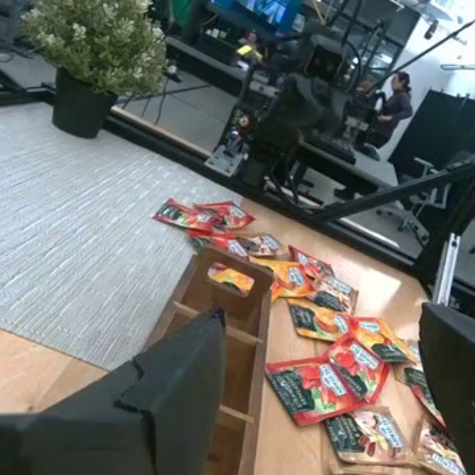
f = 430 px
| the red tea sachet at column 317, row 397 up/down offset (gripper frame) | 7.4 inches down |
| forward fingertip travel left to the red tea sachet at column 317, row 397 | 7.7 inches |
